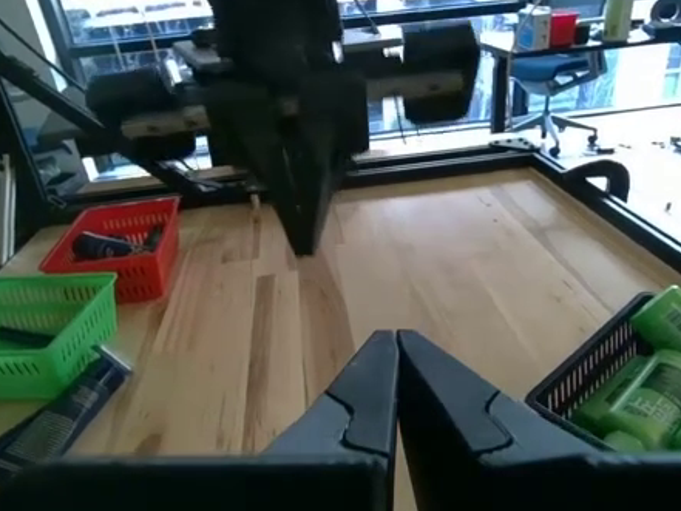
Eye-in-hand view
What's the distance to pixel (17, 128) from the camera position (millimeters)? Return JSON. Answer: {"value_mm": 652}
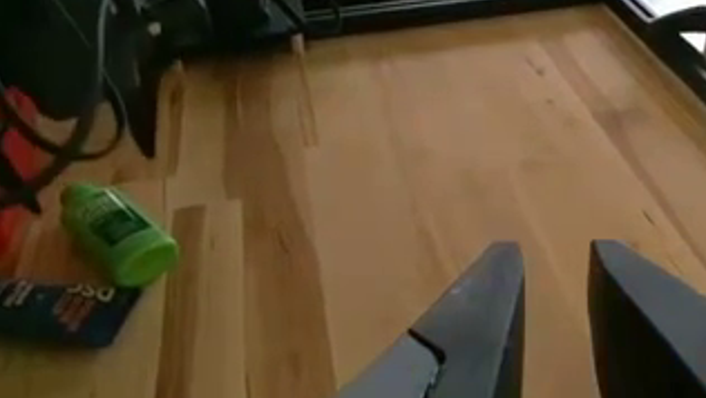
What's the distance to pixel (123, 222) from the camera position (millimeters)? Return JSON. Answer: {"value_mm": 464}
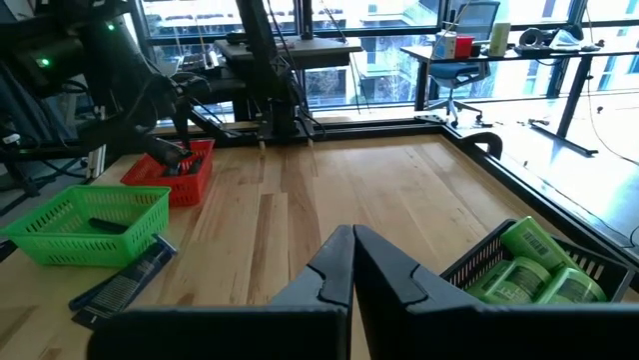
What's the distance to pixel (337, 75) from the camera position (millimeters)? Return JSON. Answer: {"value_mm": 3599}
